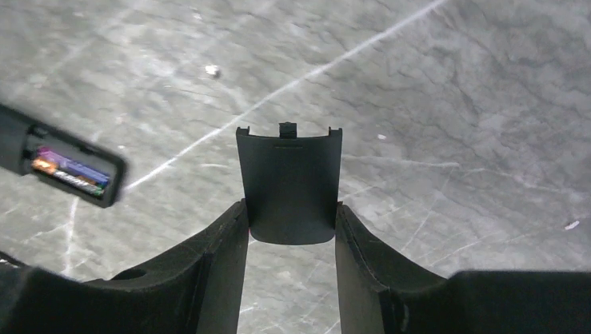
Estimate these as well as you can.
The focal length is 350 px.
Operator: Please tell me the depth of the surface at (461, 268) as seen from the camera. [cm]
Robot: 22.6 cm
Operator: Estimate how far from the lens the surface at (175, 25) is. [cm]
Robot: 18.0 cm
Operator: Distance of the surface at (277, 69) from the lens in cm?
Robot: 18.4 cm
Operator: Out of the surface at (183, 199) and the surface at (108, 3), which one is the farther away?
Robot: the surface at (183, 199)
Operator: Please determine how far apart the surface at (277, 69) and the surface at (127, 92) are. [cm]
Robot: 8.8 cm
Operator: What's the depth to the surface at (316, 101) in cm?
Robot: 18.9 cm
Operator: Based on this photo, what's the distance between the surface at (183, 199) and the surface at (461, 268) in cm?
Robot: 18.9 cm
